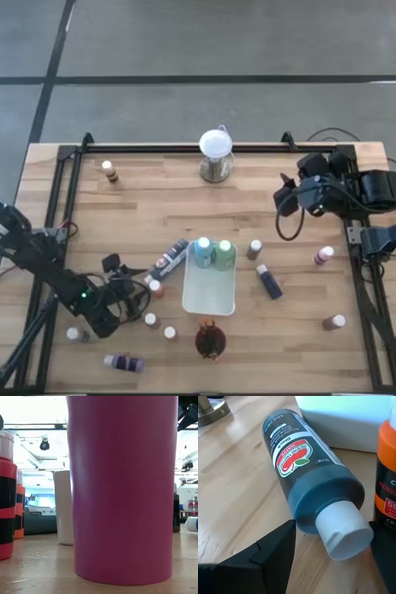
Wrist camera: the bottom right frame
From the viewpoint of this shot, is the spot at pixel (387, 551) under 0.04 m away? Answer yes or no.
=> No.
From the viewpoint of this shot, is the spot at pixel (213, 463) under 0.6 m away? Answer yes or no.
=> Yes.
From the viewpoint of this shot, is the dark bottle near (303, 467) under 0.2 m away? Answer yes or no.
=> Yes.
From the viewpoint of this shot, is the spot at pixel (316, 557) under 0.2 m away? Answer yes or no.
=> Yes.
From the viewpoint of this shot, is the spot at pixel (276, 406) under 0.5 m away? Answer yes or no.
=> Yes.
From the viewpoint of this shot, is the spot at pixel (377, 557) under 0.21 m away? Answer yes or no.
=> Yes.
